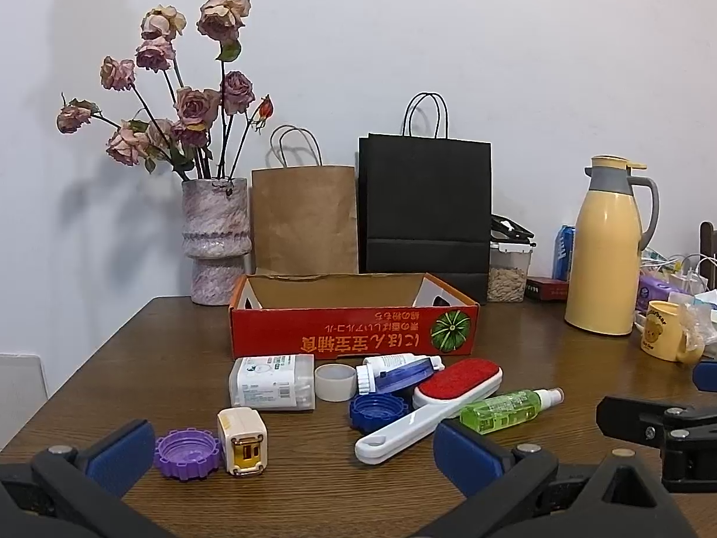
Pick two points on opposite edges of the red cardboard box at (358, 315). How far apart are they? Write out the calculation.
Actual span ≈ 32.4 cm
Edges: (230, 317), (478, 314)
Span in pixels = √((478 - 230)² + (317 - 314)²) = 248 px
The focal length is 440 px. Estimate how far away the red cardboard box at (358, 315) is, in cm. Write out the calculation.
Distance from the camera = focal length × actual span / span in pixels = 440 × 32.4 / 248 = 57.5 cm
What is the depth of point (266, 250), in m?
0.859
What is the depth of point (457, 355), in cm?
56.6
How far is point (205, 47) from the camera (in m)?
0.786
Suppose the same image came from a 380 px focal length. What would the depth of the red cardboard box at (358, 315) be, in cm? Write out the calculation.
Distance from the camera = focal length × actual span / span in pixels = 380 × 32.4 / 248 = 49.6 cm
